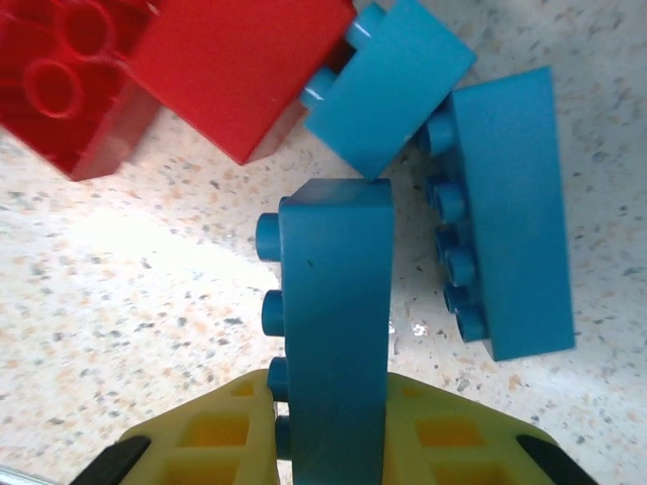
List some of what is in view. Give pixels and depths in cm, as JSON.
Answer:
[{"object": "shorter blue block", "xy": [388, 86], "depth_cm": 7.9}, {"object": "red block", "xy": [234, 70], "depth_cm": 8.0}, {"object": "long blue neighbour", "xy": [505, 213], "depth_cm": 8.4}, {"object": "blue brick", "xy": [333, 324], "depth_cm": 6.8}]

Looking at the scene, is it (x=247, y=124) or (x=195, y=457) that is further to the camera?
(x=247, y=124)

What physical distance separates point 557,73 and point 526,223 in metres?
0.049

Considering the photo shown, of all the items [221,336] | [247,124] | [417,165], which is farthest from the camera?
[221,336]

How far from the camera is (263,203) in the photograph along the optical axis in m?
0.119

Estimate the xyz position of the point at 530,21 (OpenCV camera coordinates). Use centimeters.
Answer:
(5.3, -5.8, 10.0)

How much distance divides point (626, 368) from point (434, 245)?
0.076 metres

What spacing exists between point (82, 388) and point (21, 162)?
82 millimetres

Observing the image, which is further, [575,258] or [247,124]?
[575,258]

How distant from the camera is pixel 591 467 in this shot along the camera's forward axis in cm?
13.7

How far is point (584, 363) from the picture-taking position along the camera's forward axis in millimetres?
126

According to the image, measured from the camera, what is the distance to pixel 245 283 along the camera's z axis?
0.127 m

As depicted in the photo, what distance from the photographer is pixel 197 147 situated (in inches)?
4.55

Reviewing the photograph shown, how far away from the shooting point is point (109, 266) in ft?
0.423

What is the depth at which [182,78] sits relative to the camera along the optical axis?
3.18 inches

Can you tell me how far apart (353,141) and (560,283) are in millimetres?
56

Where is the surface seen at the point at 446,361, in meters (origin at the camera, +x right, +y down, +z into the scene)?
(0.040, 0.038, 0.130)

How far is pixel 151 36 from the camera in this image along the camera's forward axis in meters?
0.079
